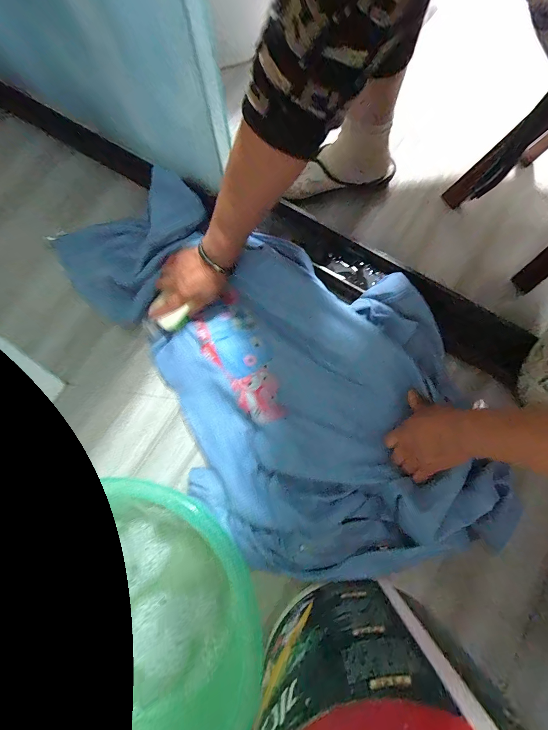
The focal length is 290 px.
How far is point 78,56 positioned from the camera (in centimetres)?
38.8

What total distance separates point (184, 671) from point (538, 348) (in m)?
0.64

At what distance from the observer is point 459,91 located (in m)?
0.40

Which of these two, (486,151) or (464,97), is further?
(486,151)

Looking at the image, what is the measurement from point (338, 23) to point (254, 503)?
49.3 cm

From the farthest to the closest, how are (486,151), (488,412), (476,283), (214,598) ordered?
(476,283)
(486,151)
(214,598)
(488,412)

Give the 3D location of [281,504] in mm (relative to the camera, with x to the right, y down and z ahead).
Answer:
(11, 200, 419)

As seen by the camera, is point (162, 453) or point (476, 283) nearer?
point (162, 453)

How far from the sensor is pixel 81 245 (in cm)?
49.6

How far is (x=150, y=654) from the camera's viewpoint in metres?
0.37

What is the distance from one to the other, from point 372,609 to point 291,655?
99 mm

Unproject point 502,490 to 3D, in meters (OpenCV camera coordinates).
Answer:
(0.303, 0.167, 0.387)

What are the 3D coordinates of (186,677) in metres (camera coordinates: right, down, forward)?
(-0.109, 0.390, 0.364)

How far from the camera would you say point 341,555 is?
0.41 m

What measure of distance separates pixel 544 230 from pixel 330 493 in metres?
0.60

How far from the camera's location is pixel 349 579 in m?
0.39

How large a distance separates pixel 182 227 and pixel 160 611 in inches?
21.83

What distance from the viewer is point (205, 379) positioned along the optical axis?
486 millimetres

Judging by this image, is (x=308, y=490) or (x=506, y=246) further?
(x=506, y=246)

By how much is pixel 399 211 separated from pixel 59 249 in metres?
0.61

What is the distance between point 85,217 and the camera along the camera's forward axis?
506 mm

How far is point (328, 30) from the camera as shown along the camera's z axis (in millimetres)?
197

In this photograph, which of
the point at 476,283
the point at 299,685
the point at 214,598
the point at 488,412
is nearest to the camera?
the point at 299,685
